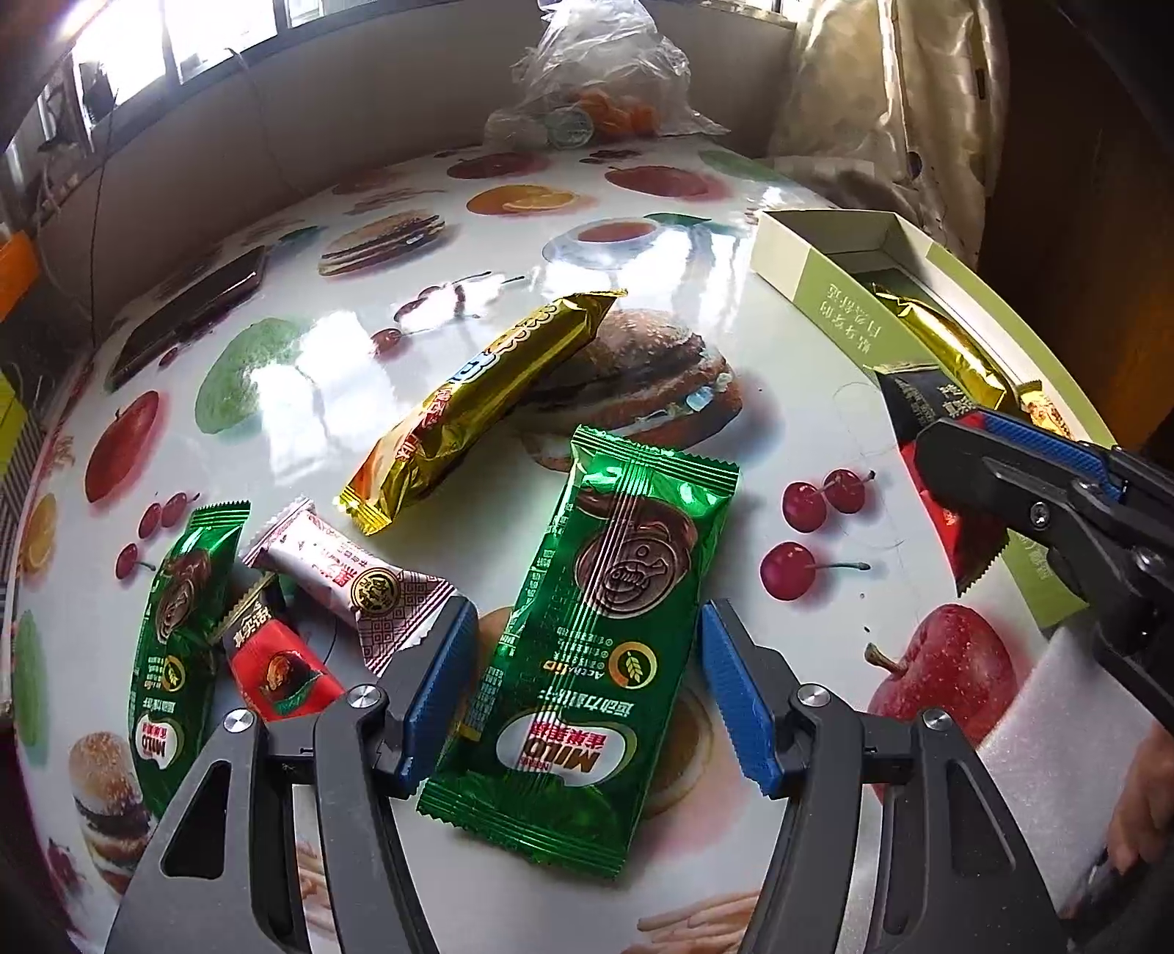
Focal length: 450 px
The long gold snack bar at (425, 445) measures 2.2 cm across.
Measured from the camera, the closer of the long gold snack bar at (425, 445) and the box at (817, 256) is the long gold snack bar.
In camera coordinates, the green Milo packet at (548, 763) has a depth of 9.4 cm.
